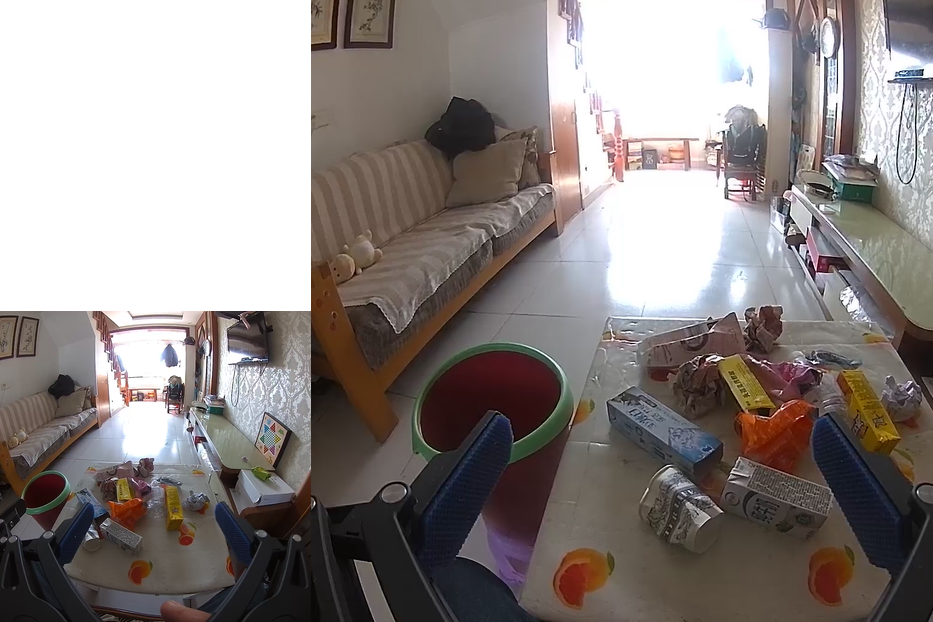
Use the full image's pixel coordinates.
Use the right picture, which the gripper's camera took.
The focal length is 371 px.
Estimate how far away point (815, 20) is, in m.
1.94
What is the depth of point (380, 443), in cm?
87.3
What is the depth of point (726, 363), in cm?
49.5
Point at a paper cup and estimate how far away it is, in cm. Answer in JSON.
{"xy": [679, 510], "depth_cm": 31.7}
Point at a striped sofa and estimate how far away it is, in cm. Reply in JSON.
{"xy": [411, 233], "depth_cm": 146.5}
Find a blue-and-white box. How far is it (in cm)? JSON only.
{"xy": [663, 431], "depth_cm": 40.5}
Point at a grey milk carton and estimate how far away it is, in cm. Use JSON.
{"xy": [778, 498], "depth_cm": 30.7}
